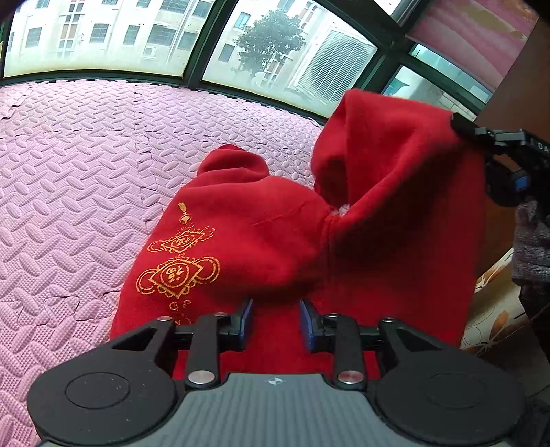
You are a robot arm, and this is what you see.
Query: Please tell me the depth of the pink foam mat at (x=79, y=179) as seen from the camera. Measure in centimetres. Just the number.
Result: 23.0
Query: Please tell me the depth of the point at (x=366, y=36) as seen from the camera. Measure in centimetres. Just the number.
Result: 63.3
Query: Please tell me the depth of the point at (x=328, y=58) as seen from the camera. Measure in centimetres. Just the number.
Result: 70.5
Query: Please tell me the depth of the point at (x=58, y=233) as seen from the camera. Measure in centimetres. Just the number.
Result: 17.9
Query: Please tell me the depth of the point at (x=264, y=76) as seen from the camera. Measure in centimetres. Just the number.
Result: 68.8
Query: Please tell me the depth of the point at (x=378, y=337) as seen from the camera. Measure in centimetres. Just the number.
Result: 8.9
